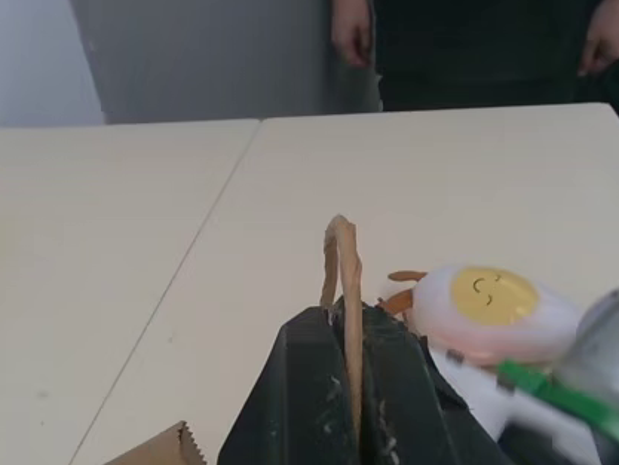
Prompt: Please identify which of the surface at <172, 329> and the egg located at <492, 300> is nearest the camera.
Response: egg located at <492, 300>

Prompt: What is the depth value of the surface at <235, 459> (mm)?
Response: 61

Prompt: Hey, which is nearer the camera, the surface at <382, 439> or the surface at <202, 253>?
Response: surface at <382, 439>

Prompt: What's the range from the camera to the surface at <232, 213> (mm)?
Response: 528

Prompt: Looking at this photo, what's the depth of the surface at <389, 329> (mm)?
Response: 78

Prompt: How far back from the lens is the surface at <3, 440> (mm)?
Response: 327

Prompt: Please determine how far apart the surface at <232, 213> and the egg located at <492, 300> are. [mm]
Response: 267

